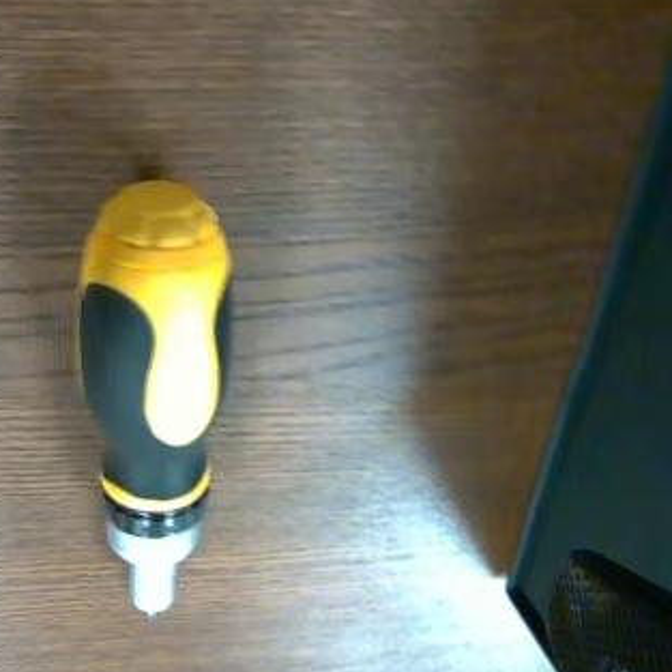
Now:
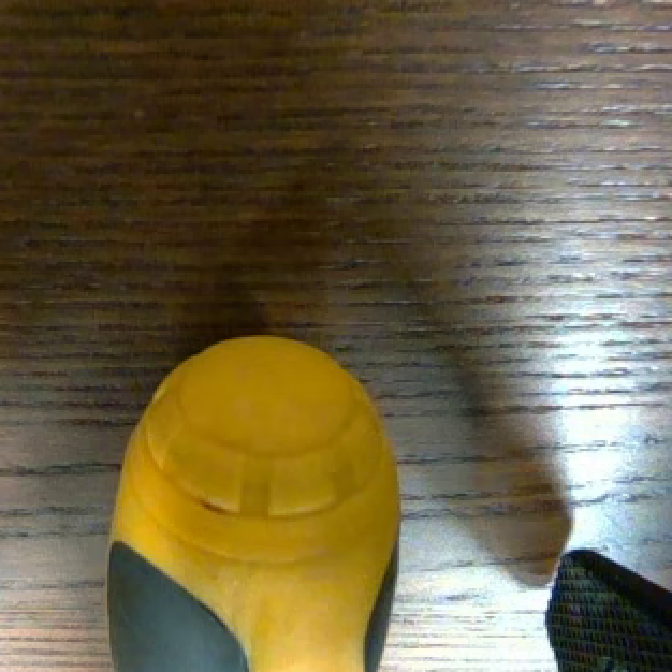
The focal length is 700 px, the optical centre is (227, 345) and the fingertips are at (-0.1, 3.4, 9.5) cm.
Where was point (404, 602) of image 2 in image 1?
[256, 380]
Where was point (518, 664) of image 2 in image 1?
[334, 427]
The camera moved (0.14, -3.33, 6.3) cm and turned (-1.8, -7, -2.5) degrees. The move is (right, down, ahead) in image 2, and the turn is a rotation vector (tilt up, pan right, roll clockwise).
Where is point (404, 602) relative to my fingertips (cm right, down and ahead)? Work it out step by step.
In image 1: (256, 380)
Lens distortion: small
With the camera's turn undone = (256, 380) rotated by (1.8, 7, 2.5) degrees = (341, 361)
Shift in y = 361 - 602 = -241 px
Pixels from centre = 361 - 345 = 16 px
Depth = (focal length * move down - pixels from centre * move ahead) / shift = (700 * (-3.33) - 16 * 6.3) / (-241) = (-2331 - 100.8) / (-241) = -2431.8 / (-241) = 10.1 cm
Right of the camera = (x - centre x) * depth / focal length = (404 - 227) * 10.1 / 700 = 2.6 cm
Down from the camera = (y - centre y) * depth / focal length = (602 - 345) * 10.1 / 700 = 3.7 cm
Offset = (right, down, depth) - fingertips = (2.6, 3.7, 10.1) - (-0.1, 3.4, 9.5) = (2.7, 0.3, 0.6) cm
Between the fingers? maybe
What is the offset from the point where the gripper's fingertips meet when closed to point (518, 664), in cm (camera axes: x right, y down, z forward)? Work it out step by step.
In image 1: (334, 427)
Lens distortion: small
With the camera's turn undone = (334, 427) rotated by (1.8, 7, 2.5) degrees = (420, 413)
Shift in y = 413 - 664 = -251 px
Pixels from centre = 413 - 345 = 68 px
Depth = (focal length * move down - pixels from centre * move ahead) / shift = (700 * (-3.33) - 68 * 6.3) / (-251) = (-2331 - 428.4) / (-251) = -2759.4 / (-251) = 11.0 cm
Right of the camera = (x - centre x) * depth / focal length = (518 - 227) * 11.0 / 700 = 4.6 cm
Down from the camera = (y - centre y) * depth / focal length = (664 - 345) * 11.0 / 700 = 5.0 cm
Offset = (right, down, depth) - fingertips = (4.6, 5.0, 11.0) - (-0.1, 3.4, 9.5) = (4.7, 1.6, 1.5) cm
Between the fingers? no
